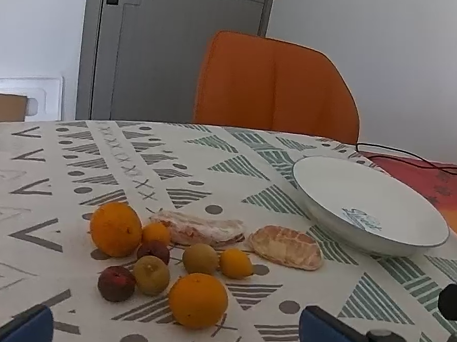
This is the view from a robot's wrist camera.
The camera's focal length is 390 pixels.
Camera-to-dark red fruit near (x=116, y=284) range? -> 25.8 centimetres
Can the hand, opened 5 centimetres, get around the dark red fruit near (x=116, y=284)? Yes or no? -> yes
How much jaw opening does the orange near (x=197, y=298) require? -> 3.9 centimetres
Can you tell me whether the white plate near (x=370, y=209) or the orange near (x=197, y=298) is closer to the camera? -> the orange
